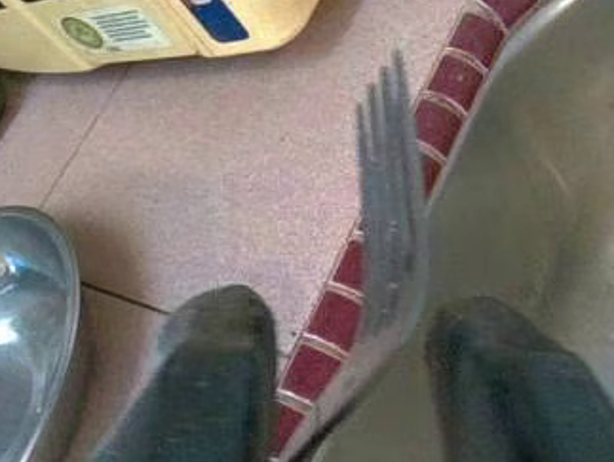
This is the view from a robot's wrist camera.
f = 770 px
- Is the surface at column 232, row 191 nearer to the point the photo was taken from than the surface at column 270, row 322? Yes or no?
- No.
- Is the surface at column 335, row 10 nearer to the point the photo was taken from than the surface at column 451, row 69? Yes or no?
- No.
- Is the surface at column 502, row 316 nearer to the point the photo was taken from than the surface at column 521, row 424? Yes or no?
- No.
- How much distance separates the camera from the surface at column 538, row 231?
- Approx. 12.4 inches.
